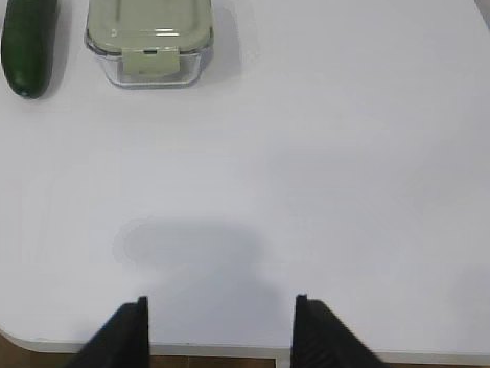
Is the lunch box located at (147, 39) to the gripper's left or to its right?
Left
Side of the cucumber located at (29, 40) with respect to the end effector: left or right?
Left
Distance the end effector must still advance to draw level with the lunch box located at (147, 39) (centimeters)?
34.2cm
How much approach distance remains between the fingertips and the cucumber located at (29, 40) (centimeters)?
37.7cm
